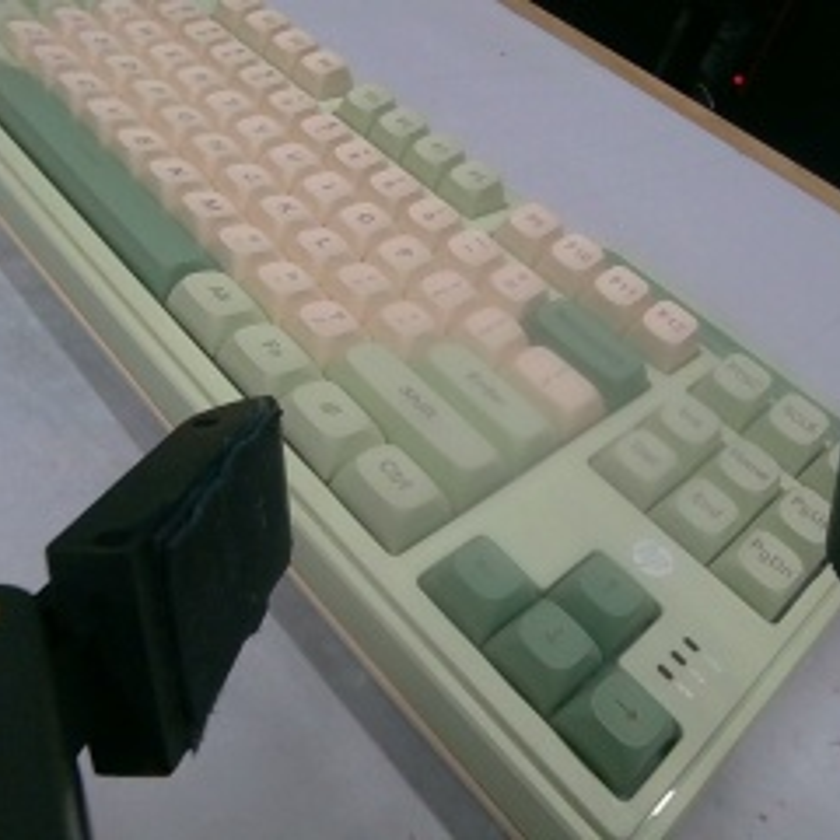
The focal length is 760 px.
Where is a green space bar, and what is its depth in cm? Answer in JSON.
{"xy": [141, 232], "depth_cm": 20.2}
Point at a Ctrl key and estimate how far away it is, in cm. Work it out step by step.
Pixel: (383, 484)
Edge pixels: (353, 458), (425, 530)
Apparent size = √((425 − 353)² + (530 − 458)²) = 102 px
Physical size ≈ 2.2 cm
Depth = focal length × physical size / apparent size = 760 × 2.2 / 102 = 16.4 cm
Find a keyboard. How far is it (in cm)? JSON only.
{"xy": [558, 456], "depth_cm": 19.1}
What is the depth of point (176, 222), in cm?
21.5
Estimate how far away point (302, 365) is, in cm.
18.2
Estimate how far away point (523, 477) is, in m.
0.184
